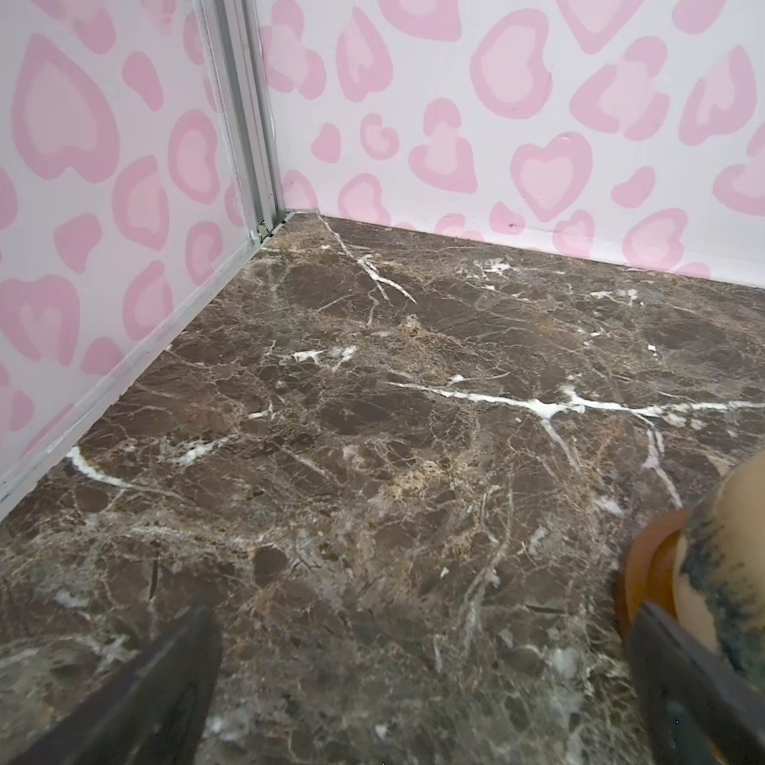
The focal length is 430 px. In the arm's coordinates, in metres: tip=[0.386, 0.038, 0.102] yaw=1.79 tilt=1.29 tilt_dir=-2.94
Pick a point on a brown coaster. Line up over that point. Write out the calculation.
Brown coaster: at (647, 572)
Where the gripper would land: (401, 731)
Gap right in the picture ≈ 0.107 m
Gap up in the picture ≈ 0.050 m
Picture right, in the arm's axes = (cos(yaw), sin(yaw)) = (cos(1.79), sin(1.79)) = (-0.217, 0.976)
Picture up, in the arm's axes = (-sin(yaw), cos(yaw)) = (-0.976, -0.217)
Move = gap right × picture right + gap up × picture up = 0.107 × (-0.217, 0.976) + 0.050 × (-0.976, -0.217) = (-0.072, 0.094) m
Target = tip + move = (0.386, 0.038) + (-0.072, 0.094) = (0.314, 0.132) m
Distance to move = √((-0.072)² + 0.094²) = 0.118 m
Lined up already (within 0.02 m)? 0.118 ≥ 0.02, so no
